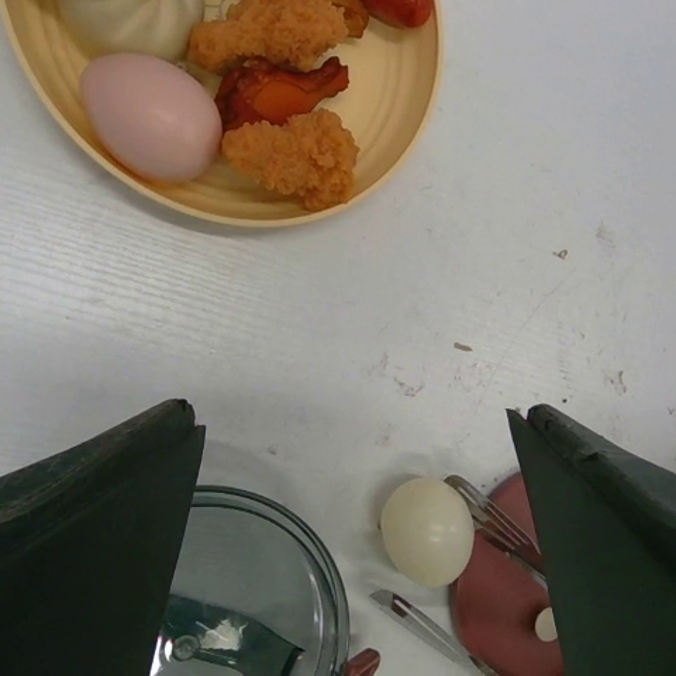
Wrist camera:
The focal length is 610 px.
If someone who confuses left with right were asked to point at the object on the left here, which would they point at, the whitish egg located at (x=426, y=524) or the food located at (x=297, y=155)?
The whitish egg
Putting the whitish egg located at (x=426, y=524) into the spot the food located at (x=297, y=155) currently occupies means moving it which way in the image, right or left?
Left
